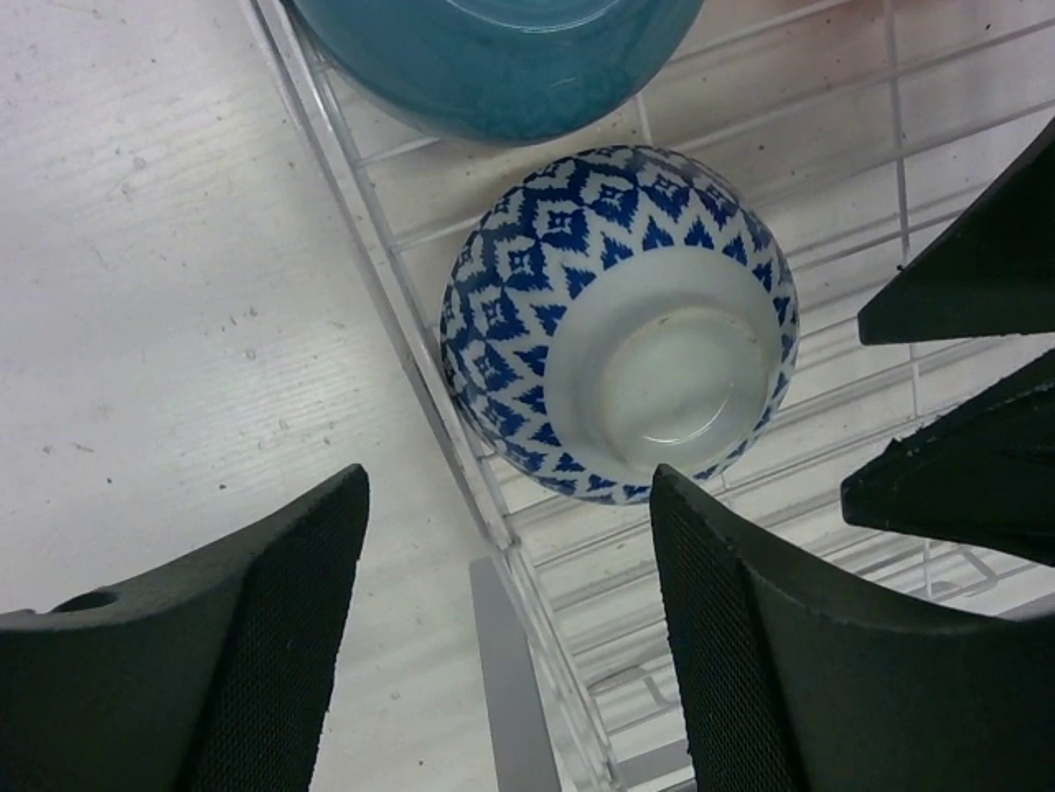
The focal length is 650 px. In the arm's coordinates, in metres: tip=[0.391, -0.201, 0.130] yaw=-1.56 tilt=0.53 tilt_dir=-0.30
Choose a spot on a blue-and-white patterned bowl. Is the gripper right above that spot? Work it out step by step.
Blue-and-white patterned bowl: pixel (620, 317)
Spot straight below the gripper: (480, 433)
Gap right in the image ≈ 0.032 m
Gap up in the image ≈ 0.040 m
Image right, in the arm's axes = (cos(yaw), sin(yaw)) = (cos(-1.56), sin(-1.56)) = (0.011, -1.000)
Image up, in the arm's axes = (-sin(yaw), cos(yaw)) = (1.000, 0.011)
Move = gap right × image right + gap up × image up = 0.032 × (0.011, -1.000) + 0.040 × (1.000, 0.011) = (0.040, -0.032) m
New position = tip + move = (0.391, -0.201) + (0.040, -0.032) = (0.431, -0.233) m
Distance to move = √(0.040² + (-0.032)²) = 0.051 m
Lined up (within 0.02 m)? 0.051 ≥ 0.02, so no
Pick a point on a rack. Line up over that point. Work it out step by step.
Rack: pixel (859, 119)
Spot straight below the gripper: (480, 433)
Gap right in the image ≈ 0.160 m
Gap up in the image ≈ 0.096 m
Image right, in the arm's axes = (cos(yaw), sin(yaw)) = (cos(-1.56), sin(-1.56)) = (0.011, -1.000)
Image up, in the arm's axes = (-sin(yaw), cos(yaw)) = (1.000, 0.011)
Move = gap right × image right + gap up × image up = 0.160 × (0.011, -1.000) + 0.096 × (1.000, 0.011) = (0.098, -0.159) m
New position = tip + move = (0.391, -0.201) + (0.098, -0.159) = (0.489, -0.360) m
Distance to move = √(0.098² + (-0.159)²) = 0.187 m
Lined up before the move (within 0.02 m)? 0.187 ≥ 0.02, so no
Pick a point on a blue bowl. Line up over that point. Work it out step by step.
Blue bowl: pixel (478, 70)
Spot straight below the gripper: (480, 433)
Gap right in the image ≈ -0.001 m
Gap up in the image ≈ 0.095 m
Image right, in the arm's axes = (cos(yaw), sin(yaw)) = (cos(-1.56), sin(-1.56)) = (0.011, -1.000)
Image up, in the arm's axes = (-sin(yaw), cos(yaw)) = (1.000, 0.011)
Move = gap right × image right + gap up × image up = -0.001 × (0.011, -1.000) + 0.095 × (1.000, 0.011) = (0.095, 0.002) m
New position = tip + move = (0.391, -0.201) + (0.095, 0.002) = (0.486, -0.199) m
Distance to move = √(0.095² + 0.002²) = 0.095 m
Lined up before the move (within 0.02 m)? 0.095 ≥ 0.02, so no
